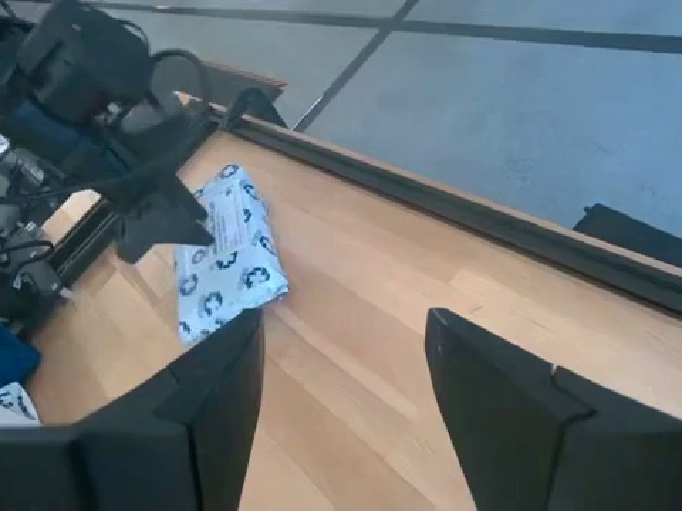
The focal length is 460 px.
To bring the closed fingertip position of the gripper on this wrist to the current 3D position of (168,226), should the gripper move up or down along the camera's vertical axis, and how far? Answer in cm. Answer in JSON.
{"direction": "up", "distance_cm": 4.4}

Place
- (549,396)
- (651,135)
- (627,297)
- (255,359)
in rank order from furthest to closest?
(651,135) > (627,297) > (255,359) > (549,396)

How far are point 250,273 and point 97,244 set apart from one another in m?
0.309

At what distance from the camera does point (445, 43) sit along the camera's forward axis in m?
1.896

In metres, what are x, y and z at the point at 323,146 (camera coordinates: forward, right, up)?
(0.524, -0.021, 0.123)

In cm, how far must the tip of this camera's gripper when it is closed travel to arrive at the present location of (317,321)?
31.1

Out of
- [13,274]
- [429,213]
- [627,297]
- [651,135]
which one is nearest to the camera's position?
[627,297]

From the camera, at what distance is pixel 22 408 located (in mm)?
487

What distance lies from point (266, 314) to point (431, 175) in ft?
3.908

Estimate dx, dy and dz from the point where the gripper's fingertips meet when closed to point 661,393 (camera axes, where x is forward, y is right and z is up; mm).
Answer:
(186, 193, -67)

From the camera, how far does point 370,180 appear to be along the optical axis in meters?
0.473

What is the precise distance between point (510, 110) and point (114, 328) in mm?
1462

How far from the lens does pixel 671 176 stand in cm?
126.7

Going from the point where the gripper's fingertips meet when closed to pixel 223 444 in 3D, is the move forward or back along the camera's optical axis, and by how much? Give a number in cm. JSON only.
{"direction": "back", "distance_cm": 3.8}

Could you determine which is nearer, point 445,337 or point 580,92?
point 445,337

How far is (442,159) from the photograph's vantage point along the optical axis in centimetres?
156.3

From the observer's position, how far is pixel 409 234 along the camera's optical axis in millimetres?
429

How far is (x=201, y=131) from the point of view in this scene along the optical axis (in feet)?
2.151

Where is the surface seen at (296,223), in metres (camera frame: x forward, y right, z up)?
(0.491, -0.048, 0.034)

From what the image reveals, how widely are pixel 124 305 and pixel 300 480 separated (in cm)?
31.1

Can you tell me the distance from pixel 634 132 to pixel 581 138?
0.132 metres

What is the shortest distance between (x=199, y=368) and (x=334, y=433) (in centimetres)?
30.9

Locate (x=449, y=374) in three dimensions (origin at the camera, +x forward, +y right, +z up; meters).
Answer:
(0.094, 0.022, -0.024)

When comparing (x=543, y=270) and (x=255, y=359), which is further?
(x=543, y=270)

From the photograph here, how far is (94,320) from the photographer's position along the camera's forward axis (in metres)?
0.539

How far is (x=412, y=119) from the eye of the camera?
5.631 ft

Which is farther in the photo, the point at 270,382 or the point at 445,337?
the point at 270,382
